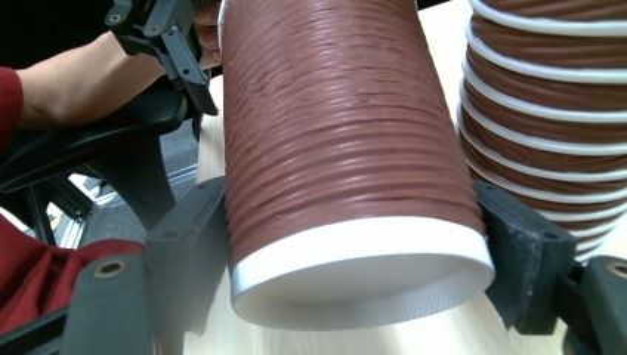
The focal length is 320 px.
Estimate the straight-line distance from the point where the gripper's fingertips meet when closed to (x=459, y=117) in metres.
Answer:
0.10

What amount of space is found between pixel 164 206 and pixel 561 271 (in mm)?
508

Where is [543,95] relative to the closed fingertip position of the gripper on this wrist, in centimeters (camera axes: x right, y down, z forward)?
(7.4, -3.6, 0.2)

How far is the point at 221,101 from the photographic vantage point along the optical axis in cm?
45.6

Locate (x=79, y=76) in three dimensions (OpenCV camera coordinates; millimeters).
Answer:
(-250, -108, 340)

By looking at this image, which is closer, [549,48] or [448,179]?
[448,179]

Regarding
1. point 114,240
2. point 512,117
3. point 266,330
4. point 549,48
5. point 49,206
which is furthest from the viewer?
point 49,206

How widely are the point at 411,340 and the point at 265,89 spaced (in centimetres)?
17.7

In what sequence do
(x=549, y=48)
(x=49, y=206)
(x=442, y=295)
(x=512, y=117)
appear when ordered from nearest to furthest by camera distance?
(x=442, y=295) → (x=549, y=48) → (x=512, y=117) → (x=49, y=206)

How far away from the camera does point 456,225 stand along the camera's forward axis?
0.06 meters

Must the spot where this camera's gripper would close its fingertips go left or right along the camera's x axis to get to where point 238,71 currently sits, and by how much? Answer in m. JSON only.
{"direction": "left", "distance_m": 0.028}

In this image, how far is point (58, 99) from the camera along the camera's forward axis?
361mm

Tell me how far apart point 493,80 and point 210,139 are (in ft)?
1.08

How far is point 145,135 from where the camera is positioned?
38.6cm

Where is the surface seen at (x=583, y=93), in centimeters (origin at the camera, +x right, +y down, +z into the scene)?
(9.0, -2.8, 10.7)

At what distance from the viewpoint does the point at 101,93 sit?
35.2 cm

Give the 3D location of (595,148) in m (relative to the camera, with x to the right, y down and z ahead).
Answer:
(0.103, -0.010, 0.117)

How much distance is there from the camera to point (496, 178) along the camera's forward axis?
0.15 m

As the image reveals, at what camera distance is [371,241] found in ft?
0.18

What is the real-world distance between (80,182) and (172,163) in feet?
1.49

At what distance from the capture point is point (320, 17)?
7.4 cm

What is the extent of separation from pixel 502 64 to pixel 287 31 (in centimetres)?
8.6

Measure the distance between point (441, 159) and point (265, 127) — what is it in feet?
0.12

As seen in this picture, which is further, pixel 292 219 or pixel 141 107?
pixel 141 107

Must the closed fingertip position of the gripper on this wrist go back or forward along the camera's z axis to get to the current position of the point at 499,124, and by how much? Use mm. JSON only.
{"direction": "forward", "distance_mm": 22}

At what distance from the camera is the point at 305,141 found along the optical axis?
0.06 metres

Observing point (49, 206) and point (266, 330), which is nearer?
point (266, 330)
